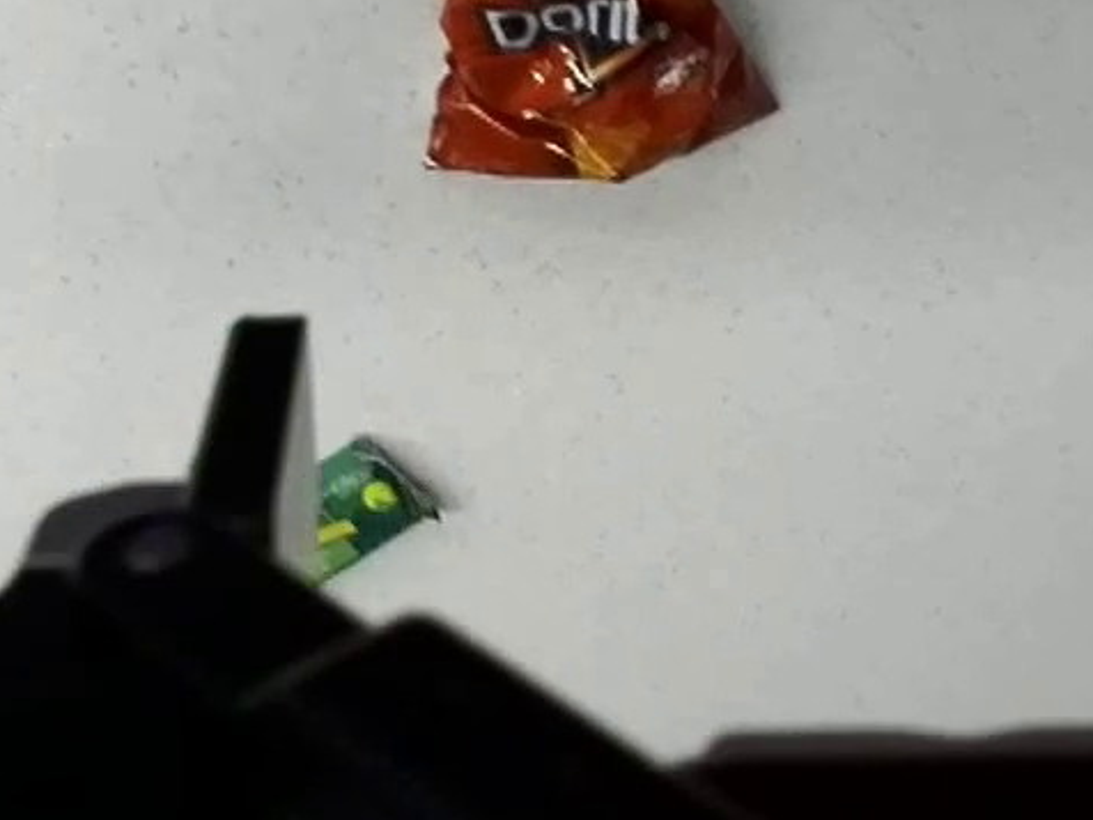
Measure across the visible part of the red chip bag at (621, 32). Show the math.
Actual span ≈ 9.9 cm
Edges: (446, 51), (727, 22)
Span in pixels = √((727 − 446)² + (51 − 22)²) = 282 px
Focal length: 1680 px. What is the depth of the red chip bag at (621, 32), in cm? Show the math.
Depth = focal length × actual span / span in pixels = 1680 × 9.9 / 282 = 59.0 cm
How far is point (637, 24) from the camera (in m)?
0.566
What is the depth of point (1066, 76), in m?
0.647
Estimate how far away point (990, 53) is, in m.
0.641
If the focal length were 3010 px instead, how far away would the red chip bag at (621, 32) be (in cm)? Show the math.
Depth = focal length × actual span / span in pixels = 3010 × 9.9 / 282 = 105.7 cm
